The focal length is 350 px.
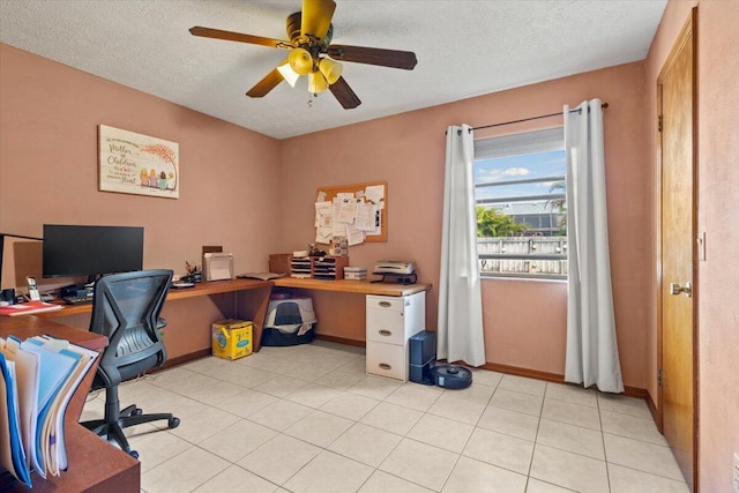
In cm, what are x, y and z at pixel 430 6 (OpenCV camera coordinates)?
(35, -139, 204)

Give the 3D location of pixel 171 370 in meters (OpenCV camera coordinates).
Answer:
(-1.80, 1.12, 3.21)

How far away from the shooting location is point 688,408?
1.66 metres

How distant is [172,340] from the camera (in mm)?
3324

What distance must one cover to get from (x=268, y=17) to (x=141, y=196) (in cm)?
197

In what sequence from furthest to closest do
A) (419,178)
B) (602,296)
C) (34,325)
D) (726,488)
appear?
(419,178)
(602,296)
(34,325)
(726,488)

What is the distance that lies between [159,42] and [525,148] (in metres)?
2.90

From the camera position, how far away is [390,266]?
11.3ft

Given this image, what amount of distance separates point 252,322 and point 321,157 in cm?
204

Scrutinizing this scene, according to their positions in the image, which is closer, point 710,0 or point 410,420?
point 710,0

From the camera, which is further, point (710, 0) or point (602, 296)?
point (602, 296)

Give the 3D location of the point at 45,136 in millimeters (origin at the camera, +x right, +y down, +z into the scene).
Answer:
(-2344, -794, 2553)

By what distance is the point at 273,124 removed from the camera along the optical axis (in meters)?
3.97

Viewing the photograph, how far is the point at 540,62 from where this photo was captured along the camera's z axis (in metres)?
2.65

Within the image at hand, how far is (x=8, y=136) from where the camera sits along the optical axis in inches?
94.1

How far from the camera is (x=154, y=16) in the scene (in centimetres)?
211

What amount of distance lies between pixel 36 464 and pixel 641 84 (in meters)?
3.63

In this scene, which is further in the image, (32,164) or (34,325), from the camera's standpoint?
(32,164)

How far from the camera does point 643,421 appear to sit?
2.28 meters

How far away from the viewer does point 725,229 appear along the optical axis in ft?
4.19

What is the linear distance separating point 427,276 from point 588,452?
186cm

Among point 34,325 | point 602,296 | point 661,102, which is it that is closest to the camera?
point 34,325

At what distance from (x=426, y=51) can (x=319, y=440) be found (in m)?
2.65
